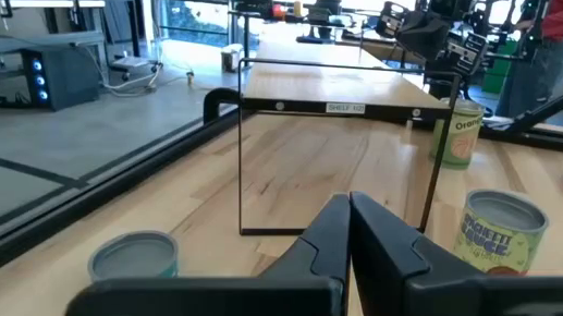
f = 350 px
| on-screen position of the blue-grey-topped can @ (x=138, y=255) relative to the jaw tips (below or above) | below |
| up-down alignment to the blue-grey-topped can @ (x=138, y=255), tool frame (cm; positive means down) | 12.8 |
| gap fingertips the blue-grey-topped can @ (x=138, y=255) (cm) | 24.9 |
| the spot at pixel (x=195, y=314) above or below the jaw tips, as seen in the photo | below |
